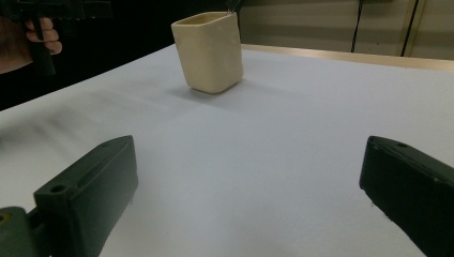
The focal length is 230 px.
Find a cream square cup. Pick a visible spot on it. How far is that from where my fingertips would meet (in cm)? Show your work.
Where the fingertips would meet: at (244, 145), depth ~ 11.2 cm
Cream square cup: at (206, 32), depth ~ 31.7 cm
Forward = object depth - fingertip depth = 31.7 - 11.2 = 20.5 cm
Right of the fingertips ~ -3.6 cm
Down from the fingertips ~ -14.0 cm
Distance = sqrt(forward**2 + right**2 + down**2) = sqrt(20.5**2 + (-3.6)**2 + (-14.0)**2) = 25.1 cm
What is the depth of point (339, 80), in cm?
34.9
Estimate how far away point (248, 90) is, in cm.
37.0
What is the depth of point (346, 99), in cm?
30.5
